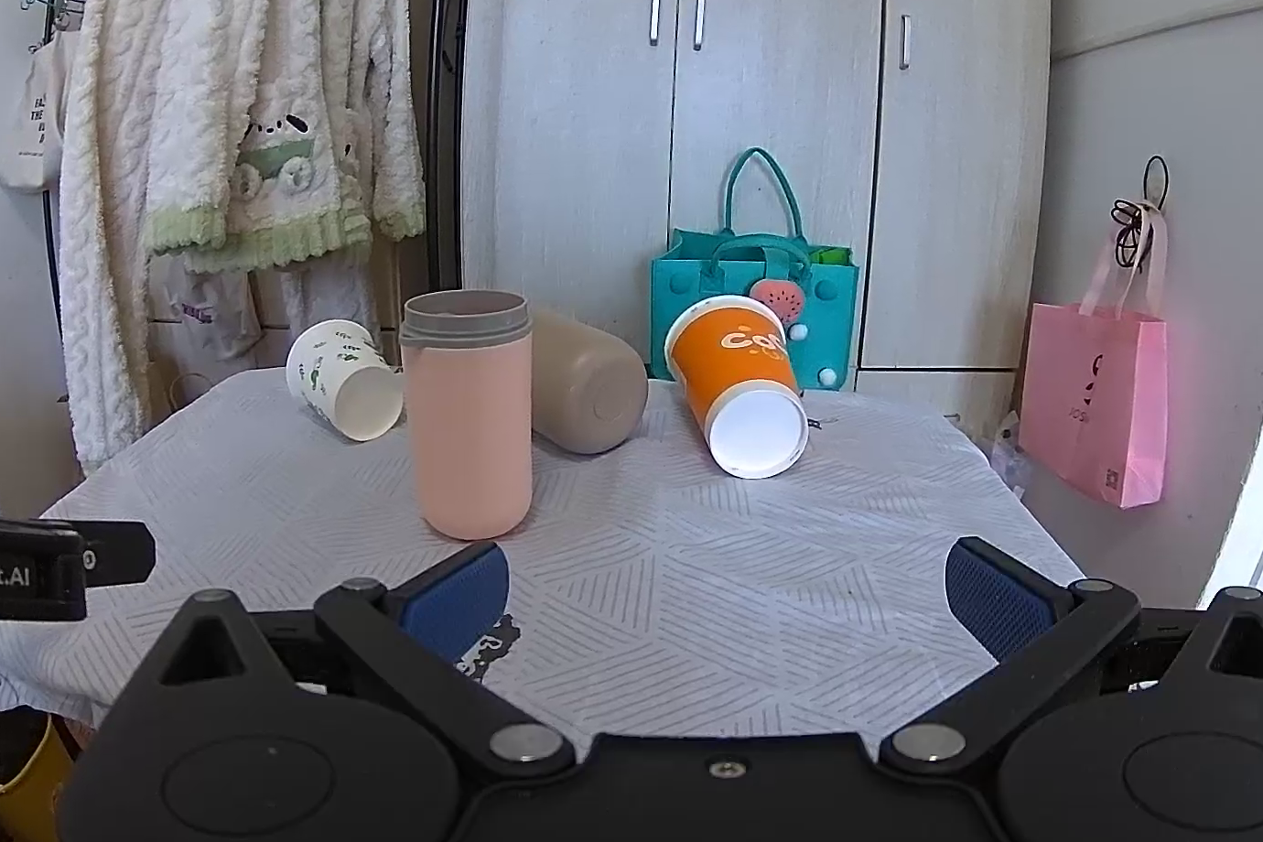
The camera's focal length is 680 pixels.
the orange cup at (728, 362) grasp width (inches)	3
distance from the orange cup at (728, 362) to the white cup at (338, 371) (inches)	10
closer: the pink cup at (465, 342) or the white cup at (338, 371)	pink cup
